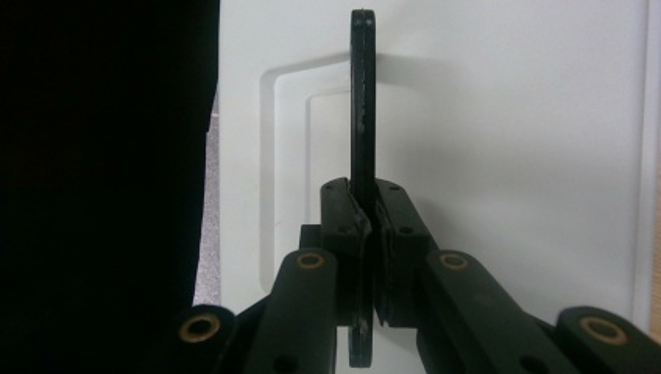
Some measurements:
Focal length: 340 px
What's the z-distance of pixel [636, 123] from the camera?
118 millimeters.
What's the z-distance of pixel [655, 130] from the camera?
114 millimeters.
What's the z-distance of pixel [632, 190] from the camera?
120 millimeters.
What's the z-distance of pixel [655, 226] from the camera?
116 millimeters.
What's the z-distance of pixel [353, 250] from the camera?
78 millimeters.
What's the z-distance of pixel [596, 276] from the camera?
128 millimeters.
